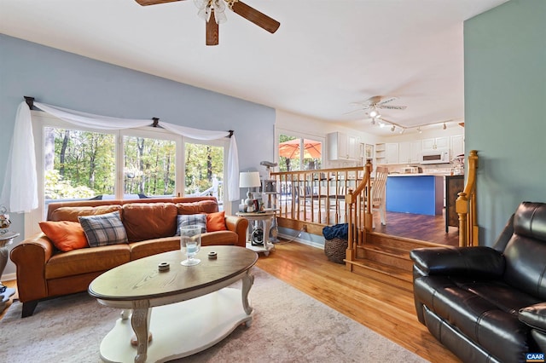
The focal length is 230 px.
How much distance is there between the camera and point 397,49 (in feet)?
9.50

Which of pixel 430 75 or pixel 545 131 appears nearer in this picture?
pixel 545 131

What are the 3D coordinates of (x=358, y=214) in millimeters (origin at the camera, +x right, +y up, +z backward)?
(1281, -491, -3398)

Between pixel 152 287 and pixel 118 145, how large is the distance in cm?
278

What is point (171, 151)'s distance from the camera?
3.87 m

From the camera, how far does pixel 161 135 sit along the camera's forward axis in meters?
3.75

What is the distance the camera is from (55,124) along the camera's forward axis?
294 centimetres

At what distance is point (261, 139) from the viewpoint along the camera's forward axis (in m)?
4.98

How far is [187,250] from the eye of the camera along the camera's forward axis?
184 cm

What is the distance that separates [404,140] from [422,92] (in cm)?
408

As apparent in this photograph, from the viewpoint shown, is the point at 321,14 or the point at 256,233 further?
the point at 256,233

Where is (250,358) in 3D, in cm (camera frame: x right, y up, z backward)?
(-15, -117, -151)

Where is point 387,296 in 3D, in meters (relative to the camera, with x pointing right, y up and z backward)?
(1.18, -1.18, -2.34)

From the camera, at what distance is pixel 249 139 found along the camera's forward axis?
188 inches

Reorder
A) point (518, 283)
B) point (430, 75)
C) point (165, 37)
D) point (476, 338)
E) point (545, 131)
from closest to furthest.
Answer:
point (476, 338), point (518, 283), point (545, 131), point (165, 37), point (430, 75)

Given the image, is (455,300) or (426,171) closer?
(455,300)

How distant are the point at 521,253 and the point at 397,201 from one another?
14.8 feet

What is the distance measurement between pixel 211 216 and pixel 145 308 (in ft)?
6.67

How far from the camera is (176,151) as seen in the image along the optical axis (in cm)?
391

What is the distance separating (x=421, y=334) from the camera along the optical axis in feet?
5.71

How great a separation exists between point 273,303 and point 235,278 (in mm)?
751

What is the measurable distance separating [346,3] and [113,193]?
375cm

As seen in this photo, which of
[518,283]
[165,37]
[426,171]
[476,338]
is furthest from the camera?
[426,171]
